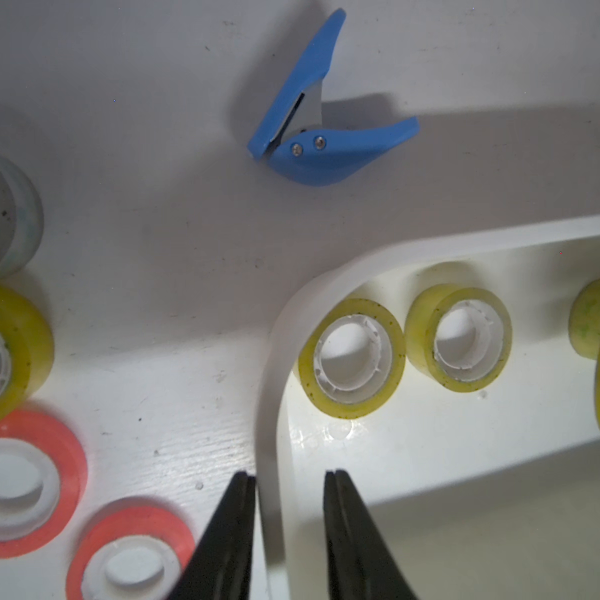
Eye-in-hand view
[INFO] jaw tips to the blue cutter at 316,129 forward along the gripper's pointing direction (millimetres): 74
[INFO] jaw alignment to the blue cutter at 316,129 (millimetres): right 8, then up 83
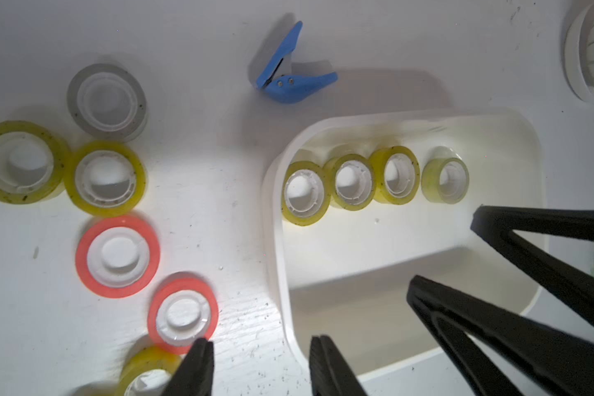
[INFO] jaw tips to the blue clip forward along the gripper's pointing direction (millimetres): 162
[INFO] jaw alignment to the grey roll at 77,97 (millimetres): left 121, then up 57
